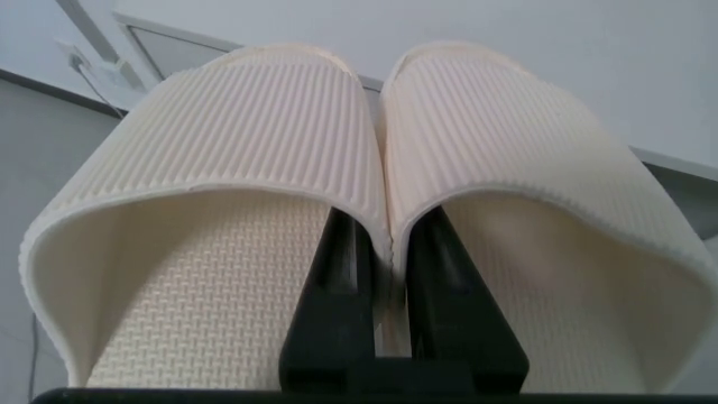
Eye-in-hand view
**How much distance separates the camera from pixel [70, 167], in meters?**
I'd estimate 1.056 m.

